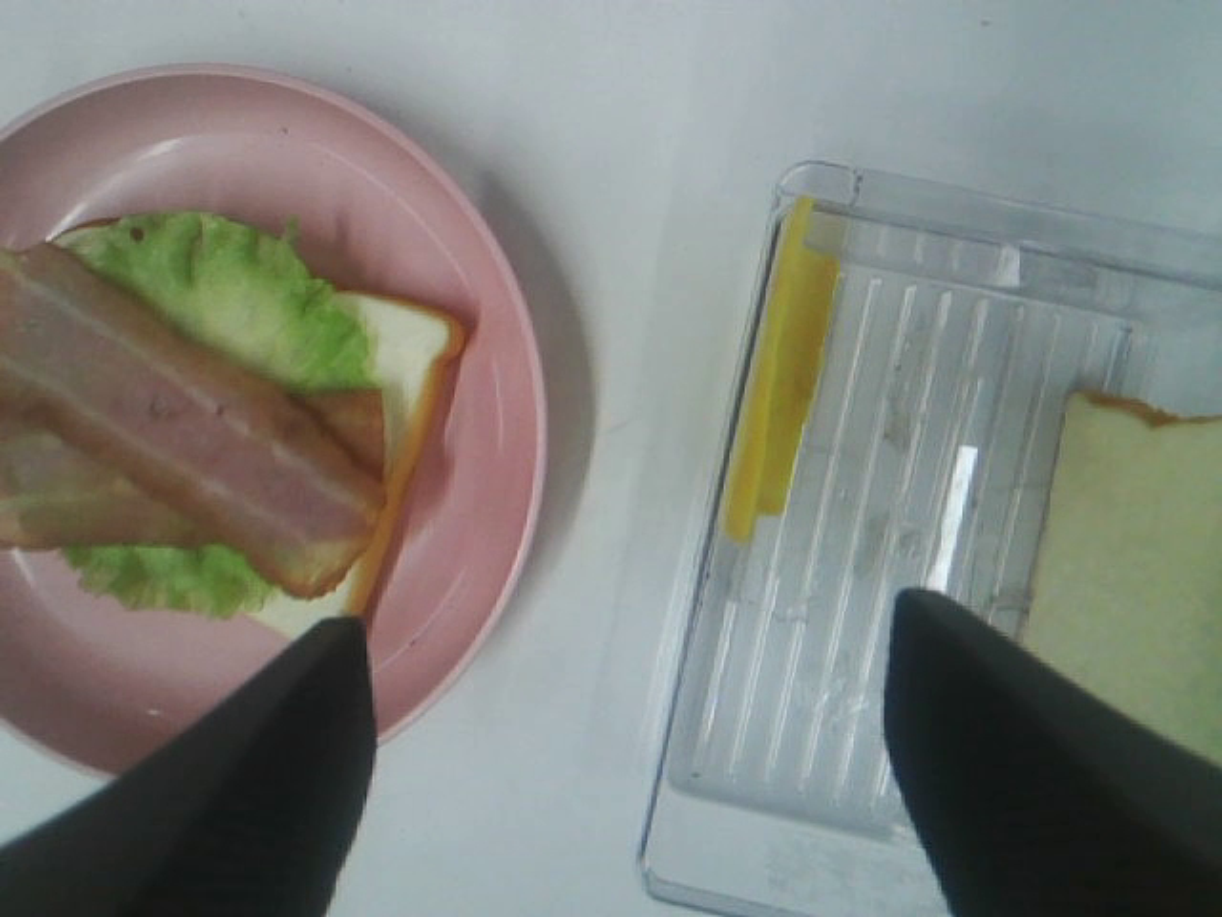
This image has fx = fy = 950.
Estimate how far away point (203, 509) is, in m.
0.277
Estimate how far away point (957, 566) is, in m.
0.298
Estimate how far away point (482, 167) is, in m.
0.302
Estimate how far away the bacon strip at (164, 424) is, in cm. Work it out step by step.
Actual span ≈ 4.3 cm
Edges: (130, 476), (213, 352)
Span in pixels = √((213 − 130)² + (476 − 352)²) = 149 px
Distance from the camera = focal length × actual span / span in pixels = 950 × 4.3 / 149 = 27.4 cm
